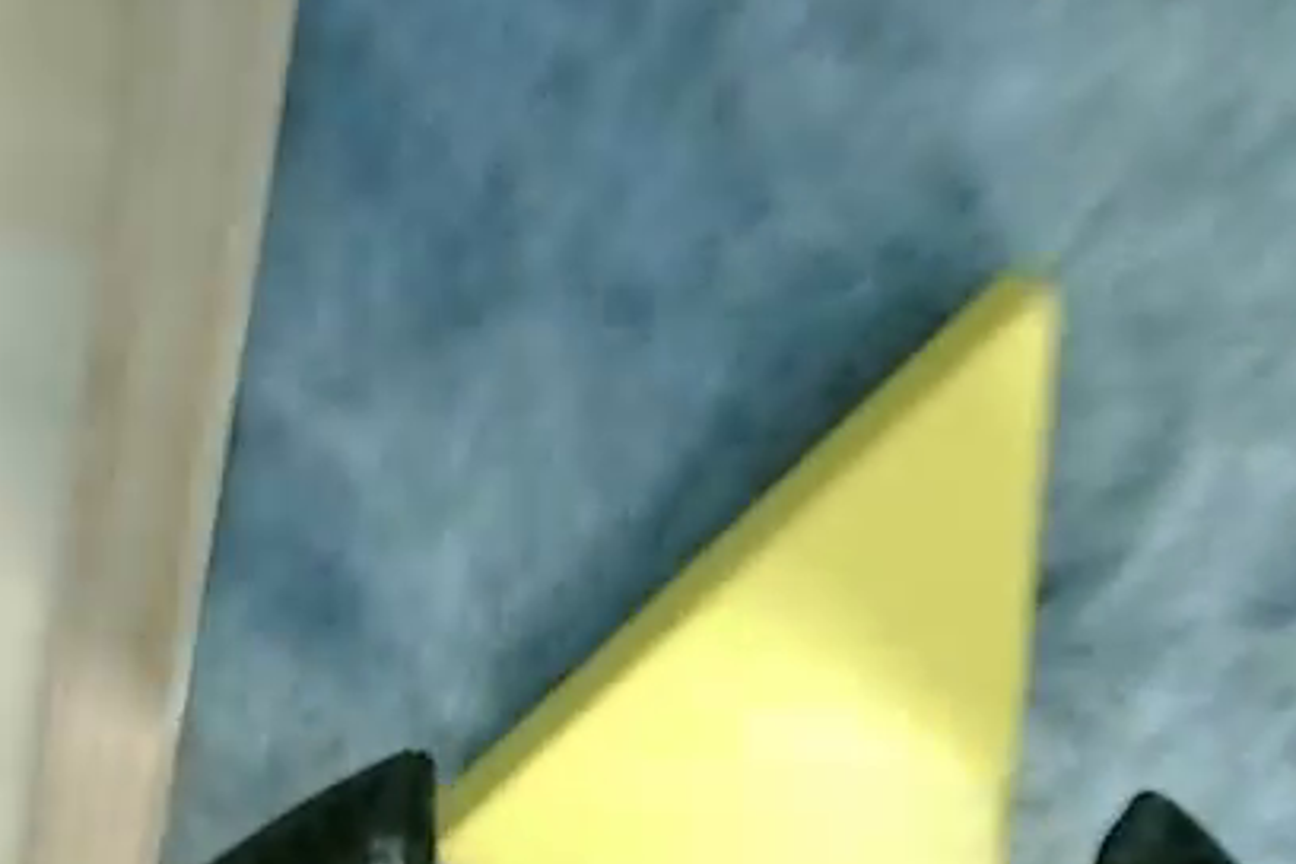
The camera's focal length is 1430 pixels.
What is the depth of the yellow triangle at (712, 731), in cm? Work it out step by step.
Real size ≈ 4.0 cm
Opposite edges: (533, 714), (1013, 761)
Apparent size = √((1013 − 533)² + (761 − 714)²) = 482 px
Depth = focal length × real size / apparent size = 1430 × 4.0 / 482 = 11.9 cm
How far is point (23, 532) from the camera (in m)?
0.120
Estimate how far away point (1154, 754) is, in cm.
12.7
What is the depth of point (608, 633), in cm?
12.4
